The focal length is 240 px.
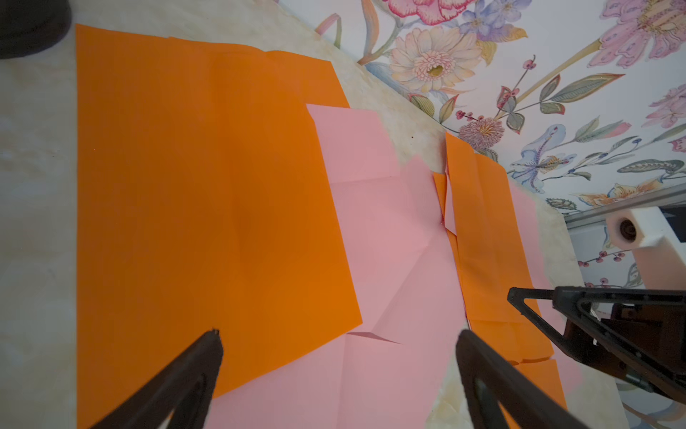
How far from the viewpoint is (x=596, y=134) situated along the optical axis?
462 millimetres

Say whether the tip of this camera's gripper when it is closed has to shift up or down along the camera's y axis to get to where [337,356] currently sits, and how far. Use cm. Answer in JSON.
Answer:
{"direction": "down", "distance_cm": 7.8}

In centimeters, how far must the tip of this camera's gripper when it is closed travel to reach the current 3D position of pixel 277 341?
12.7

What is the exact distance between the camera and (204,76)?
24.5 cm

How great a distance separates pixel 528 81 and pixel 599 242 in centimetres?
54.6

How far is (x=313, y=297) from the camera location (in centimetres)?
22.6

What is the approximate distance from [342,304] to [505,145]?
0.494 metres

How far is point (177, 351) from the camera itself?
0.167 meters

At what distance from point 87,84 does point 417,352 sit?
15.21 inches

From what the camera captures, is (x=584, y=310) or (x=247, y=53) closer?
(x=584, y=310)

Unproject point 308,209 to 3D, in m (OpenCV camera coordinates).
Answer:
(-0.033, 0.000, 0.255)

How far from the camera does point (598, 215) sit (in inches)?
25.53

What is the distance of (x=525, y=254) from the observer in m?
0.478

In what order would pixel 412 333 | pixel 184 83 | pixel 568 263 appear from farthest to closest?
pixel 568 263
pixel 412 333
pixel 184 83

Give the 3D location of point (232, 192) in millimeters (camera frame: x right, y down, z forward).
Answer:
(-98, -14, 218)

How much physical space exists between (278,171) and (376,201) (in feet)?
0.423

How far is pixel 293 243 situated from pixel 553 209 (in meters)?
0.751

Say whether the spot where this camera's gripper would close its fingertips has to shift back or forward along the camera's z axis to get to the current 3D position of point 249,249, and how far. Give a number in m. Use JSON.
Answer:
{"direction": "forward", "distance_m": 0.117}

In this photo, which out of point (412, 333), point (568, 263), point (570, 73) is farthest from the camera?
point (568, 263)

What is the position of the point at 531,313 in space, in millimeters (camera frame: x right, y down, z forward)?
(202, 103, 253)

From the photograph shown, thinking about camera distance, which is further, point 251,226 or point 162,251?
point 251,226

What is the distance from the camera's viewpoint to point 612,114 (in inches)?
16.71

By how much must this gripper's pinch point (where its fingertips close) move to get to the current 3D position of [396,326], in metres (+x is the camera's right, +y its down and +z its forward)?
(0.063, 0.071, 0.172)

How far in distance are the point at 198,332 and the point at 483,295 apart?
1.213 ft

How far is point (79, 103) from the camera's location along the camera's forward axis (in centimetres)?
18.5

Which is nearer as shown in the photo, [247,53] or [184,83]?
[184,83]

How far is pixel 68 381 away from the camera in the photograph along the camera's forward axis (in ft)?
0.461
